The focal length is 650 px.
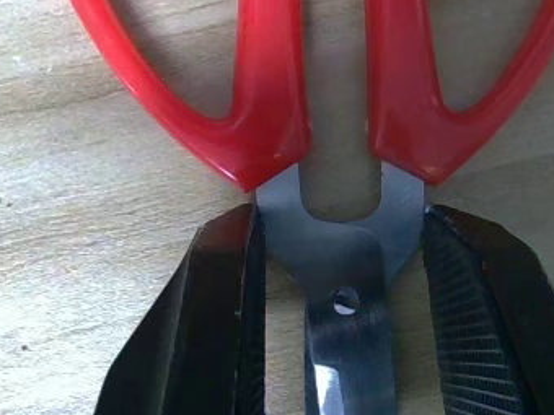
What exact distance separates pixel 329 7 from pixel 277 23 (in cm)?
1.2

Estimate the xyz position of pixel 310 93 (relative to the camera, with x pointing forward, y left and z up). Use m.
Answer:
(0.103, -0.005, 0.018)

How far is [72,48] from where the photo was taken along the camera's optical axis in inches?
4.10

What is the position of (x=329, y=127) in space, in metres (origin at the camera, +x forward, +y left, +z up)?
(0.104, -0.008, 0.013)

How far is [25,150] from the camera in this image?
0.346 feet

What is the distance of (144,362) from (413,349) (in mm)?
50

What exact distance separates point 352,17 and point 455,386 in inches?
2.33

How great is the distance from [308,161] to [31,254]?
0.048 meters

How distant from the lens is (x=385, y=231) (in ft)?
0.348

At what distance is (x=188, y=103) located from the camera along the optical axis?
0.340 feet

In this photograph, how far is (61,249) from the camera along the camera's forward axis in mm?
106

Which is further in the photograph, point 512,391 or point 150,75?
point 150,75

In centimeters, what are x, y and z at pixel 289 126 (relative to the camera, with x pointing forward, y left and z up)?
(9.7, -0.2, 1.2)

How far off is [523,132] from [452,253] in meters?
0.029

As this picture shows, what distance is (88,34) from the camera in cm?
9.8

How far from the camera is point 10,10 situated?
0.104 m

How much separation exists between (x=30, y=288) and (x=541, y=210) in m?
0.087

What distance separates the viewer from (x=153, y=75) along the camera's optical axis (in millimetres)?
99

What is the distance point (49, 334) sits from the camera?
108mm

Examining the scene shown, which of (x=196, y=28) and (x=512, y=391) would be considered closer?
(x=512, y=391)

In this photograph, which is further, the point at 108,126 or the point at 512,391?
the point at 108,126
